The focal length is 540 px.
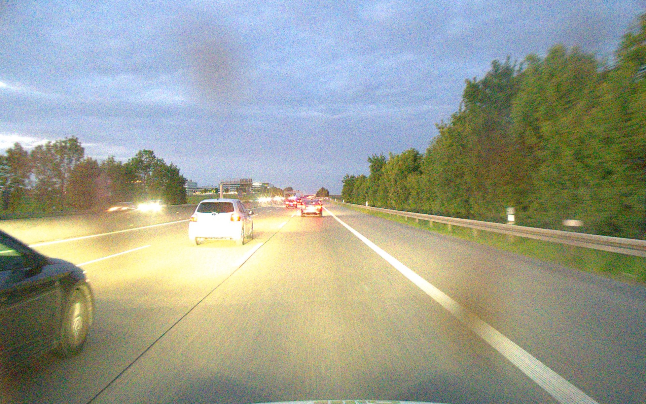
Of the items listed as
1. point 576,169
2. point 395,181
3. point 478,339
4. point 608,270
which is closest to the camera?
point 478,339

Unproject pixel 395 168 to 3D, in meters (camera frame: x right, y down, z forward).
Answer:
(6.97, -3.00, 56.39)

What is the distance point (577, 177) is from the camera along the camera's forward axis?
19376 millimetres

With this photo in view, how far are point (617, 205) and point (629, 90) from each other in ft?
12.2

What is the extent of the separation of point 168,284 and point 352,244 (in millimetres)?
9913

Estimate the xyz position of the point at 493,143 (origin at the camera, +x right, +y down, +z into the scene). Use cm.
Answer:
(888, -282, 2918)

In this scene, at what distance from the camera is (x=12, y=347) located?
13.5ft

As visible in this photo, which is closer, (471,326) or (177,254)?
(471,326)

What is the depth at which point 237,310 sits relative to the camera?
24.8 feet

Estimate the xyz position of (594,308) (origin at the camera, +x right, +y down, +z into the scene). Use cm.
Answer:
(384, 152, 785)

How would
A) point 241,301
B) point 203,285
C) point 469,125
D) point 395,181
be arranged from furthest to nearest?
1. point 395,181
2. point 469,125
3. point 203,285
4. point 241,301

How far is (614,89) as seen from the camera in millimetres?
18096

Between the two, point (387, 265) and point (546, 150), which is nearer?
point (387, 265)

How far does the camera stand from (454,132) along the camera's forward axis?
3616 centimetres

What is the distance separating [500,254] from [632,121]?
5.90 m

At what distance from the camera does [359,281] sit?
34.0ft

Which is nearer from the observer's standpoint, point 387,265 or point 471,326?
point 471,326

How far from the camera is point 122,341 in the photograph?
231 inches

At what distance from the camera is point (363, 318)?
23.4 ft

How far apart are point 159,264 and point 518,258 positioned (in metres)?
9.24

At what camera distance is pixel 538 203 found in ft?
75.4

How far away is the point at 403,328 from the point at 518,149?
84.3ft

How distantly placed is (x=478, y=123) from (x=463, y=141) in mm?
4027
